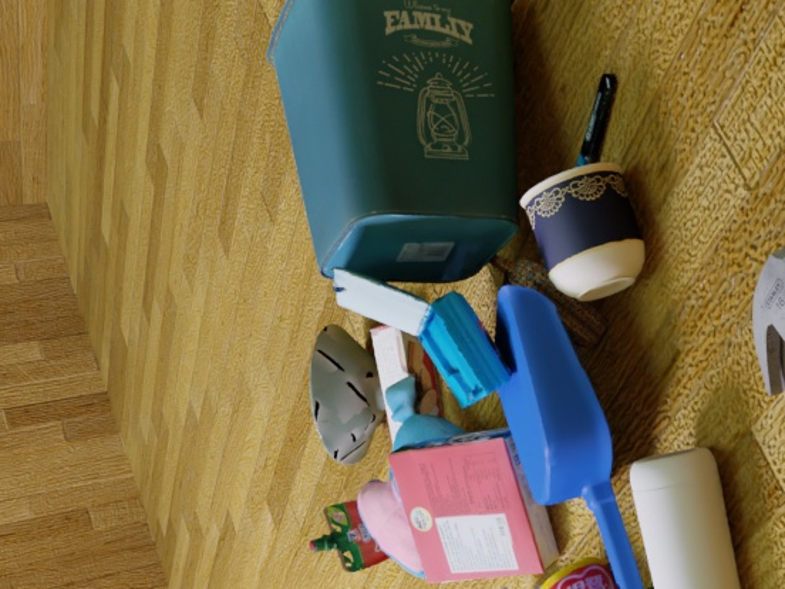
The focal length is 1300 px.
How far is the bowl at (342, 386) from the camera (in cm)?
157.9
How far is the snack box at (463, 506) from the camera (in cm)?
129.7
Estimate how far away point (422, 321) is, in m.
1.153
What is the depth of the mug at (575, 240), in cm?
105.8
